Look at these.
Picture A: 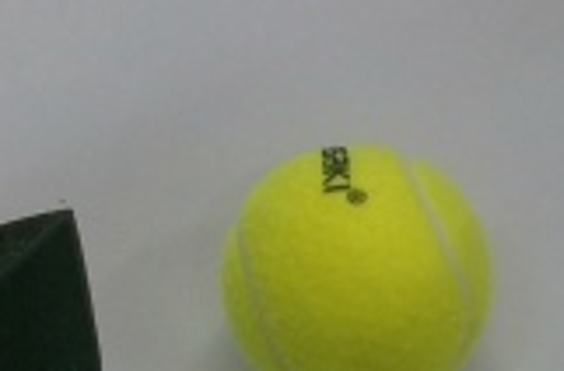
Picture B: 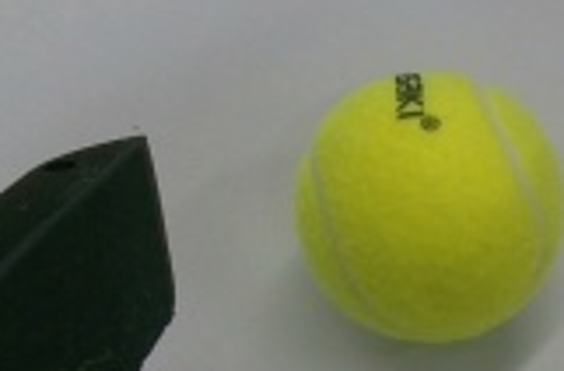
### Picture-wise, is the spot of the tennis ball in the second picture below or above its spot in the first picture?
above

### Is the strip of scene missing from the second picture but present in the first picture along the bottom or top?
top

